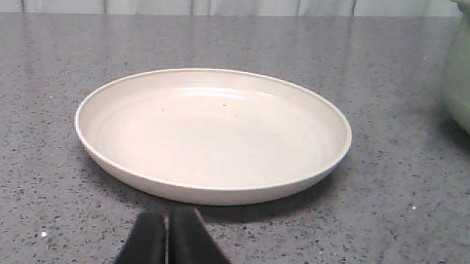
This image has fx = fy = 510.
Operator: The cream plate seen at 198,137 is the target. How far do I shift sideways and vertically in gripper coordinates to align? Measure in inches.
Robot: right by 1.2 in, down by 3.3 in
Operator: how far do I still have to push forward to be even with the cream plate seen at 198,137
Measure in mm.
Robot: 253 mm
